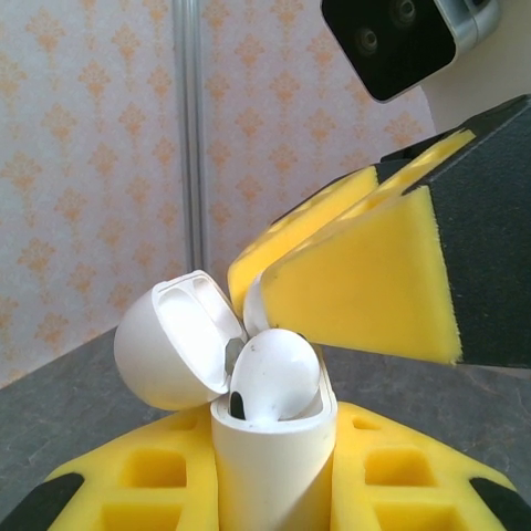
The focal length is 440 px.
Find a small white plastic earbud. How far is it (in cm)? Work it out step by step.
Pixel: (274, 375)
Opposite edges: (232, 377), (320, 377)
Size in the image = 320 - 232 = 88 px
True size ≈ 1.4 cm
Depth = focal length × true size / size in the image = 440 × 1.4 / 88 = 7.0 cm
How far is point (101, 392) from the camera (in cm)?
60.2
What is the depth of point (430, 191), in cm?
7.9
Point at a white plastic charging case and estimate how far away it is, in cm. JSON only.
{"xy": [272, 458], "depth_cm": 6.2}
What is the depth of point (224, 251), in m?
0.936
